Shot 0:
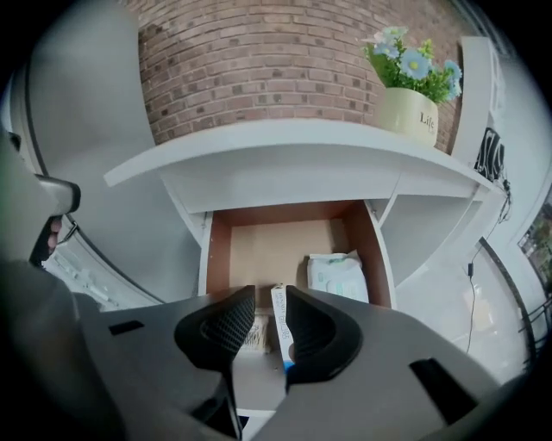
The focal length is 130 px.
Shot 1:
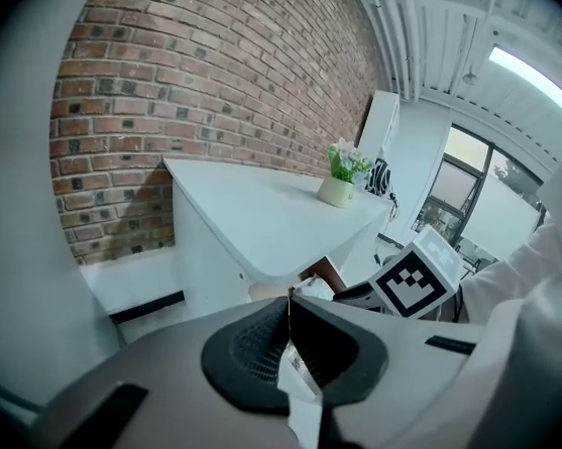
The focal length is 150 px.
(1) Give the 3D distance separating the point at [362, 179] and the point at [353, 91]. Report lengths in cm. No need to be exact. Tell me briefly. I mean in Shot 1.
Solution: I'd say 132cm.
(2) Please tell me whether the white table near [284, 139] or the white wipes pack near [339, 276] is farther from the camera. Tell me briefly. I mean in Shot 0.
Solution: The white wipes pack is further away.
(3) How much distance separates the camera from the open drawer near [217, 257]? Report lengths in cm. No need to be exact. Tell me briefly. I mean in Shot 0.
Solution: Looks like 21cm.
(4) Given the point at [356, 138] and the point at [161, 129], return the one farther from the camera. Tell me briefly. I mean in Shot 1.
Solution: It's the point at [356, 138].
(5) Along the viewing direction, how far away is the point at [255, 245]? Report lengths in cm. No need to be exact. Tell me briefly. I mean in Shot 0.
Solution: 28cm, roughly.
